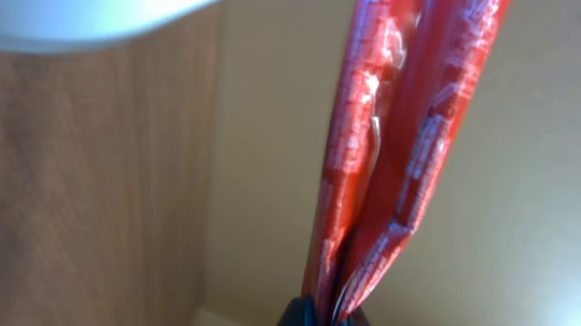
front-most of the spot at (52, 107), the spot at (252, 104):
spot at (52, 107)
camera range to the spot at (257, 176) (centimeters):
41.2
the spot at (495, 41) distance from lens (centimeters):
23.1
distance from camera to the spot at (544, 284) (centimeters):
36.7
depth of the spot at (30, 197) (centimeters):
16.5
the spot at (263, 51) distance from lens (centimeters):
29.9
